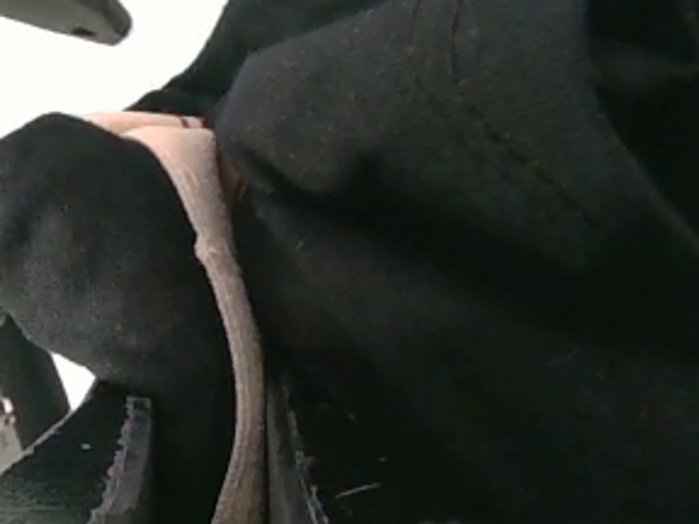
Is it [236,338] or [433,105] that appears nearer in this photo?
[433,105]

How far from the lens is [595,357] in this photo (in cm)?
9.4

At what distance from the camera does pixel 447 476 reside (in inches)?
3.98

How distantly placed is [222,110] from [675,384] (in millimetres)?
65

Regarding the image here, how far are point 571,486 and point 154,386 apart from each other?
0.149 ft

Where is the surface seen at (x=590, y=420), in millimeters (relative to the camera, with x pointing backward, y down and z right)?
(-94, 15, 22)

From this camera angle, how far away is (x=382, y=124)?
96mm

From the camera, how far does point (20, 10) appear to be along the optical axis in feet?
0.51

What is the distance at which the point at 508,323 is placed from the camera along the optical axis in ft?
0.32

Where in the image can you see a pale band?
(241, 350)

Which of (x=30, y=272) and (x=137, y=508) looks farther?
(x=30, y=272)

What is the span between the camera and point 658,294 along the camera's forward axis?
0.302 feet

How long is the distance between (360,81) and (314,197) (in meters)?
0.02

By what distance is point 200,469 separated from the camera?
0.354 ft

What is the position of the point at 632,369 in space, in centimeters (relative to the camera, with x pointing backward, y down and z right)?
(-9.3, 1.0, 2.6)

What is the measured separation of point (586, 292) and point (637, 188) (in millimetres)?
13

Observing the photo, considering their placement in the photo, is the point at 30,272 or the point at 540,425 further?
the point at 30,272

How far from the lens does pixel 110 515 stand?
73mm
